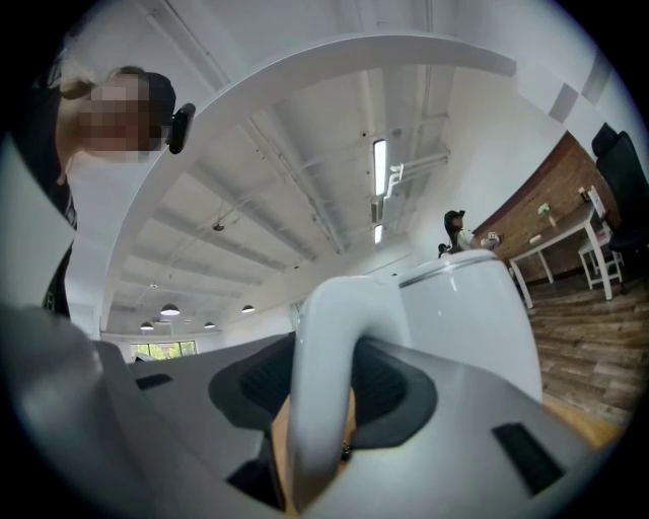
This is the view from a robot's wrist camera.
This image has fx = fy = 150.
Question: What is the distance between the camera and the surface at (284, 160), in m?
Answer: 2.222

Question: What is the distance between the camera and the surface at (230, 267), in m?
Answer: 5.151

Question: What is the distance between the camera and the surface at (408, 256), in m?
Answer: 5.730

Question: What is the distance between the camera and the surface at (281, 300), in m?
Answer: 6.873

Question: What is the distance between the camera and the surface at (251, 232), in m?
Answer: 4.063

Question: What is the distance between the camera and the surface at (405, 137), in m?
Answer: 2.201

